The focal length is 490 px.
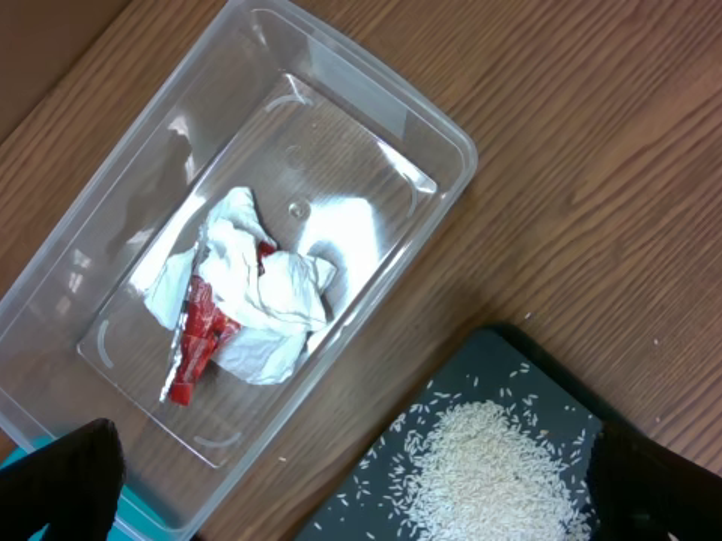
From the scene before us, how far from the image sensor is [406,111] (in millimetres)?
307

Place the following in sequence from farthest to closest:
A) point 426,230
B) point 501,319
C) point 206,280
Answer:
point 501,319
point 206,280
point 426,230

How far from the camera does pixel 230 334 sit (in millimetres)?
371

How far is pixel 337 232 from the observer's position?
38.7 cm

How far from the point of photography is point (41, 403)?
327 mm

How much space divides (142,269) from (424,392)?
0.25m

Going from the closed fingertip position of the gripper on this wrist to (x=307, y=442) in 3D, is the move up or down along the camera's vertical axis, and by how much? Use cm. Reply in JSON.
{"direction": "down", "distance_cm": 10.2}

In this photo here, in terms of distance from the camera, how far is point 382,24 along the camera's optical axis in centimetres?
38.9

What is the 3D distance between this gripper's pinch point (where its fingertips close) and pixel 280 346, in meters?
0.27

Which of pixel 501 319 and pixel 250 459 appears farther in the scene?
pixel 501 319

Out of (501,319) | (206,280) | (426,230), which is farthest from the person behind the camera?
(501,319)

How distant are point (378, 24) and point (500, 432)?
0.33 metres

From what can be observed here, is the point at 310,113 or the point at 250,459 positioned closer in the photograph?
the point at 250,459

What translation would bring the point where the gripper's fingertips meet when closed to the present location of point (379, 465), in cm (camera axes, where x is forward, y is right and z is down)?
(28.4, 1.6, 11.7)

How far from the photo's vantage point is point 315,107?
1.276ft

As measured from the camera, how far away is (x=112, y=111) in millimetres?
402

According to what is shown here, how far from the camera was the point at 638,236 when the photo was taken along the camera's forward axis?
373 mm

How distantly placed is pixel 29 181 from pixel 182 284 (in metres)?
0.17

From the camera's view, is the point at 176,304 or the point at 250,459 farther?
the point at 176,304

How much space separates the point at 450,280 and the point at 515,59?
0.593 ft

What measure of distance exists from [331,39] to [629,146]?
241 millimetres

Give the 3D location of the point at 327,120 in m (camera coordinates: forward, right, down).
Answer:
(0.388, -0.027, -0.119)

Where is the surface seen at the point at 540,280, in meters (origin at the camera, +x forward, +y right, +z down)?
(0.378, 0.138, 0.008)

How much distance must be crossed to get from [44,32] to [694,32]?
492mm

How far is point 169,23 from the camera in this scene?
400 mm

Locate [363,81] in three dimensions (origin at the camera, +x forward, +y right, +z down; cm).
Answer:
(31.2, 0.1, -12.1)

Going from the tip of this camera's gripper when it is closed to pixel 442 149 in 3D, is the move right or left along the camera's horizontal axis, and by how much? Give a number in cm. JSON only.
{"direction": "right", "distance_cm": 5.2}
